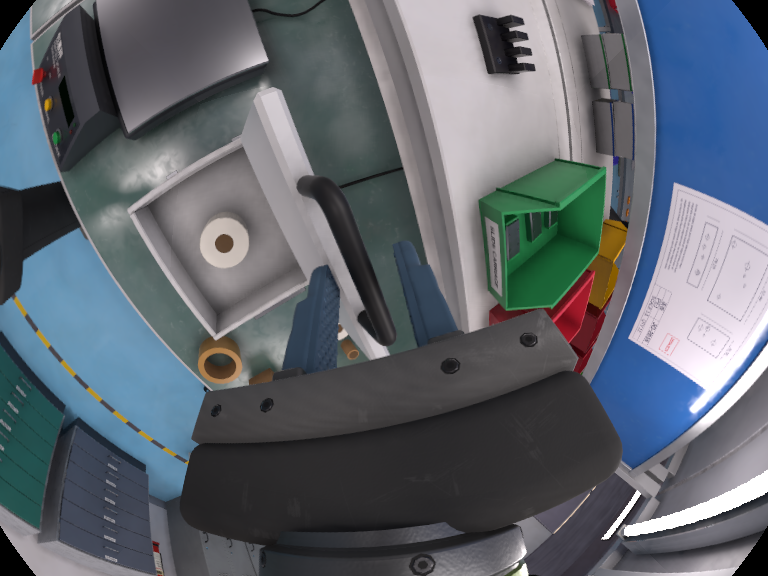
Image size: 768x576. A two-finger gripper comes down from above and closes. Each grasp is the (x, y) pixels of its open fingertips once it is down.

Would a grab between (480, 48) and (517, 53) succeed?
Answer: Yes

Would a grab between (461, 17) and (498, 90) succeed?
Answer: No

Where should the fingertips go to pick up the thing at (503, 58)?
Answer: [[484, 10], [516, 78]]

